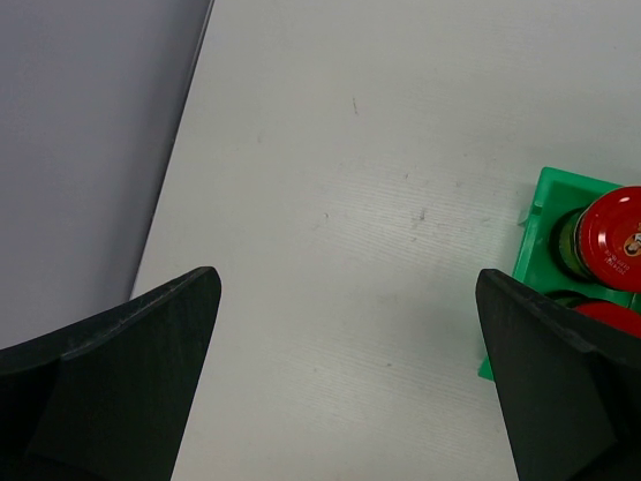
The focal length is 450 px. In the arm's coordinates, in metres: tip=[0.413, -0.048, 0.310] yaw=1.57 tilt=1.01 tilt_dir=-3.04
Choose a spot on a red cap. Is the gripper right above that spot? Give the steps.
Red cap: pixel (636, 232)
Where the gripper would land: (409, 278)
Error right in the image ≈ 0.150 m
Error up in the image ≈ 0.028 m
Image right, in the arm's axes = (cos(yaw), sin(yaw)) = (cos(1.57), sin(1.57)) = (0.001, 1.000)
Image up, in the arm's axes = (-sin(yaw), cos(yaw)) = (-1.000, 0.001)
Move = error right × image right + error up × image up = 0.150 × (0.001, 1.000) + 0.028 × (-1.000, 0.001) = (-0.028, 0.150) m
Target = tip + move = (0.413, -0.048) + (-0.028, 0.150) = (0.385, 0.102) m
Distance to move = √((-0.028)² + 0.150²) = 0.153 m
Lined up (within 0.02 m)? 0.153 ≥ 0.02, so no
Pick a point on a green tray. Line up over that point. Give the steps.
Green tray: pixel (562, 192)
Where the gripper would land: (409, 278)
Error right in the image ≈ 0.124 m
Error up in the image ≈ 0.066 m
Image right, in the arm's axes = (cos(yaw), sin(yaw)) = (cos(1.57), sin(1.57)) = (0.001, 1.000)
Image up, in the arm's axes = (-sin(yaw), cos(yaw)) = (-1.000, 0.001)
Move = error right × image right + error up × image up = 0.124 × (0.001, 1.000) + 0.066 × (-1.000, 0.001) = (-0.066, 0.124) m
Target = tip + move = (0.413, -0.048) + (-0.066, 0.124) = (0.347, 0.076) m
Distance to move = √((-0.066)² + 0.124²) = 0.140 m
Lined up before moving (within 0.02 m)? 0.140 ≥ 0.02, so no
